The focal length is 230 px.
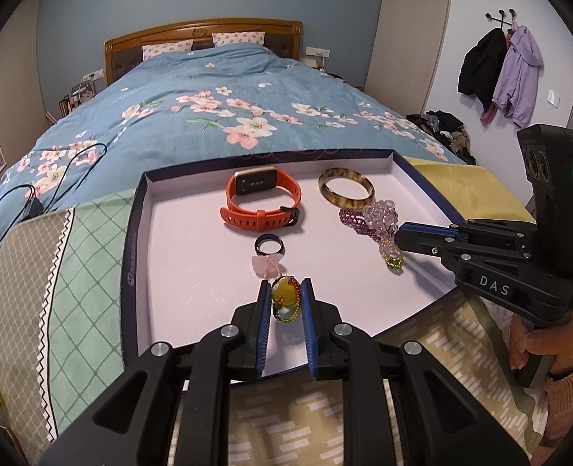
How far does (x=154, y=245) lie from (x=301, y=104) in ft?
2.508

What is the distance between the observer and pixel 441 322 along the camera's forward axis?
14.7 cm

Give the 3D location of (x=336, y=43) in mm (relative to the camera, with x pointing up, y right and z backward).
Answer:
(1924, 513, -1707)

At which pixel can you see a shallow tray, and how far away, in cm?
(140,249), 15.0 cm

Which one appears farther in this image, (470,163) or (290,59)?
(290,59)

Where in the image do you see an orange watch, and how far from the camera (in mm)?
[262, 200], 215 mm

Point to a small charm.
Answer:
[285,299]

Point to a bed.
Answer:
(208,99)

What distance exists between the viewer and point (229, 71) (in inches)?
43.40

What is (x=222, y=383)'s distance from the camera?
0.056 meters

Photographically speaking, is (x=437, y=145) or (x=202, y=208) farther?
(x=437, y=145)

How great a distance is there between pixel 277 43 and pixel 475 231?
2165mm

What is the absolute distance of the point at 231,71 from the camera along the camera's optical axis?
3.675 feet

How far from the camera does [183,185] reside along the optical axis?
20.4 cm

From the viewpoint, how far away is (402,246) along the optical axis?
0.171 meters

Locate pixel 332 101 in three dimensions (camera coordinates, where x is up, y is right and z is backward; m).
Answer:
(0.542, 0.193, -0.827)

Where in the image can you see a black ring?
(269, 245)

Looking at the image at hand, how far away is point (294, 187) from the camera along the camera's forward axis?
20.8 centimetres

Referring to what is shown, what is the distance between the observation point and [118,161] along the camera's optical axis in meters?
0.329

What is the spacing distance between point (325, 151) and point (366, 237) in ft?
0.352

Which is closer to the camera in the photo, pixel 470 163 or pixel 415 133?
pixel 415 133

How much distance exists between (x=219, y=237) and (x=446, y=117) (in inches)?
71.72
